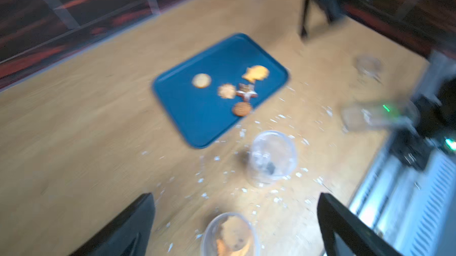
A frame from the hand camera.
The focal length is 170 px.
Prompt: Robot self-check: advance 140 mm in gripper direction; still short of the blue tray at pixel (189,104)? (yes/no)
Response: yes

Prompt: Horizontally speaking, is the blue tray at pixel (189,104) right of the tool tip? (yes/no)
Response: no

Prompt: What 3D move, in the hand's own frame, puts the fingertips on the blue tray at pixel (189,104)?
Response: left: 102 mm, then down: 91 mm, then forward: 295 mm

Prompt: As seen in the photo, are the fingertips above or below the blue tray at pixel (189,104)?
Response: below

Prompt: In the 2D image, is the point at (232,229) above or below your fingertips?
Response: below

